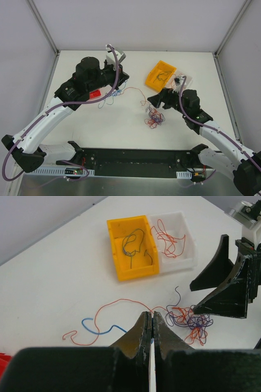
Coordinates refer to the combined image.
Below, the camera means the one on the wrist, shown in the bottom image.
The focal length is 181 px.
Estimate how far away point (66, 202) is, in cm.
58.7
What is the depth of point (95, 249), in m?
0.582
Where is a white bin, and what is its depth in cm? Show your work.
Location: (186, 255)
Edge pixels: (167, 213), (180, 270)
Size in pixels = √((180 − 167)² + (270 − 213)²) = 58 px
True size ≈ 18.4 cm
Depth = focal length × true size ÷ size in pixels = 181 × 18.4 ÷ 58 = 57.4 cm
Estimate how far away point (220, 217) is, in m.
0.668
